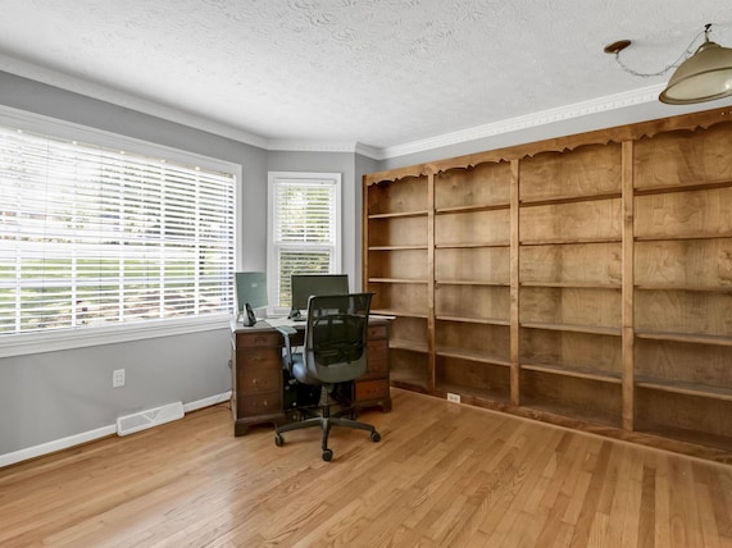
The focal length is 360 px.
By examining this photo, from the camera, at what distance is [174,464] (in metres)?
2.29

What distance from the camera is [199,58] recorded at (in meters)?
2.23

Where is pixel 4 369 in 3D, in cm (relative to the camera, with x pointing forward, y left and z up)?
(222, 225, -59)

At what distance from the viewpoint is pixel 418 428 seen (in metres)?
2.82

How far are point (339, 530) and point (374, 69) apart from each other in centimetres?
266

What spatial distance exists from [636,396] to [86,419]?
13.2 ft

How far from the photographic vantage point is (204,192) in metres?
3.27

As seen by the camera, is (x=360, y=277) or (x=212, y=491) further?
(x=360, y=277)

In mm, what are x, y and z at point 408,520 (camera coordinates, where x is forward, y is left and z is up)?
(1779, -205, -1207)

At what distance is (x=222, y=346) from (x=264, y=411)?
2.94 feet

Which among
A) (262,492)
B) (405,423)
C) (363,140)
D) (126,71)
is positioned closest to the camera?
(262,492)

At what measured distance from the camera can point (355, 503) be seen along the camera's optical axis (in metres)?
1.90

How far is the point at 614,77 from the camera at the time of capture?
255 cm

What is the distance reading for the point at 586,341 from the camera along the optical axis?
3029 millimetres

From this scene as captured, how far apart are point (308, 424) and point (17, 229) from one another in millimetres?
2292

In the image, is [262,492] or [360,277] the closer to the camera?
[262,492]

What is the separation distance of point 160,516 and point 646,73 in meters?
3.97

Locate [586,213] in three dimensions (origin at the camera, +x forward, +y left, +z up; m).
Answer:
(3.01, -1.80, 0.50)

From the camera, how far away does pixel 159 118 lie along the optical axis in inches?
116

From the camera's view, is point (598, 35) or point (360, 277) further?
point (360, 277)

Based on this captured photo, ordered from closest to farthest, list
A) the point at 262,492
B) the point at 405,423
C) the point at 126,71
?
the point at 262,492 < the point at 126,71 < the point at 405,423

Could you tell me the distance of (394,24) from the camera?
6.41 ft

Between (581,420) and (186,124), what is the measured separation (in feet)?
13.1
